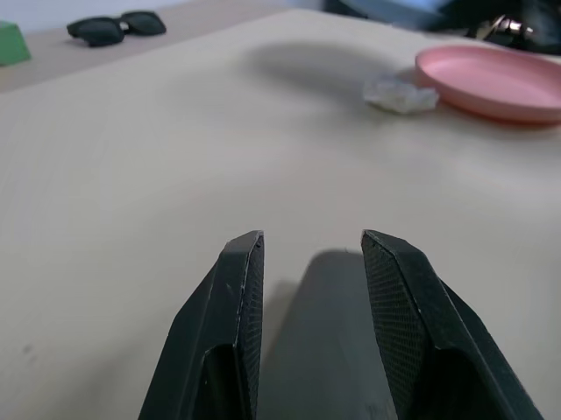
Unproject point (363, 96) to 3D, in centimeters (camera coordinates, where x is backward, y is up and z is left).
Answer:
(-35.2, 11.7, -8.4)

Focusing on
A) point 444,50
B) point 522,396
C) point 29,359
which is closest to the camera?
point 522,396

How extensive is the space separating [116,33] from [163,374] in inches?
22.70

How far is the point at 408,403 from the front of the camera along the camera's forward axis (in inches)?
2.66

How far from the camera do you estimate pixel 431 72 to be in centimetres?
42.5

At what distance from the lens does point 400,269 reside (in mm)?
74

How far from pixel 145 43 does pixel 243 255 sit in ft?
1.790

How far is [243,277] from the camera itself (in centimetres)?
7.2

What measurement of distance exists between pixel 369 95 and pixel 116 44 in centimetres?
39.3

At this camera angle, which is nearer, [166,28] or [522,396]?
[522,396]

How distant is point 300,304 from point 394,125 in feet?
0.745

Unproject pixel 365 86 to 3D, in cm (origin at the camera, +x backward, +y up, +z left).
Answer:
(-35.4, 12.9, -8.8)

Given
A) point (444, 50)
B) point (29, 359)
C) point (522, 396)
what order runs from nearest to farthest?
point (522, 396)
point (29, 359)
point (444, 50)

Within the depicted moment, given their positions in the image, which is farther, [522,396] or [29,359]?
[29,359]

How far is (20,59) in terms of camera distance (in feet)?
1.456

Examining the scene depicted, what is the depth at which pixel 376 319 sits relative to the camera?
0.300 feet

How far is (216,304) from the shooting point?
67 millimetres

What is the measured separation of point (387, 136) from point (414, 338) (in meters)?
0.268

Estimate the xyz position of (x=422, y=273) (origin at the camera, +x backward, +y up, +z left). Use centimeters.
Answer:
(-7.2, -1.3, -3.0)

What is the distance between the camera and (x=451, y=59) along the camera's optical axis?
0.460 meters

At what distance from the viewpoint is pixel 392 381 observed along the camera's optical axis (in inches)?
3.06

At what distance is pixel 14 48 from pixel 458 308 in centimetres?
57.2
